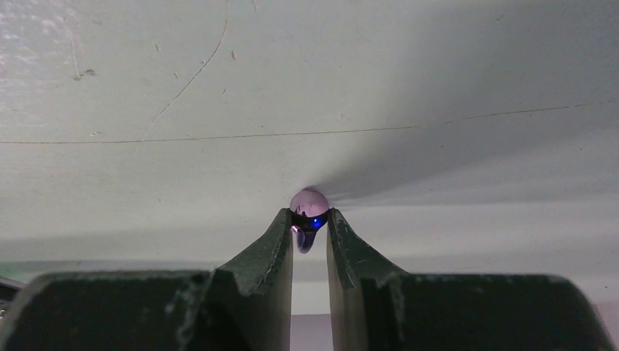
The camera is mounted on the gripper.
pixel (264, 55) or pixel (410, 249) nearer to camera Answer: pixel (264, 55)
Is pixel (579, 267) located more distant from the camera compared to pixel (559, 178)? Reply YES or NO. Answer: YES
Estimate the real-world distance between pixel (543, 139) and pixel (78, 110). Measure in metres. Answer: about 0.161 meters
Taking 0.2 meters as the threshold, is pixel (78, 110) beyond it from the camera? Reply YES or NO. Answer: NO
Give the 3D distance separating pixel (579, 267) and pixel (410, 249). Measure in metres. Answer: about 0.195 meters
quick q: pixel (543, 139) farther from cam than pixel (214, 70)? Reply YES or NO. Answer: YES
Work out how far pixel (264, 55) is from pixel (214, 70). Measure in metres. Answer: about 0.015 meters
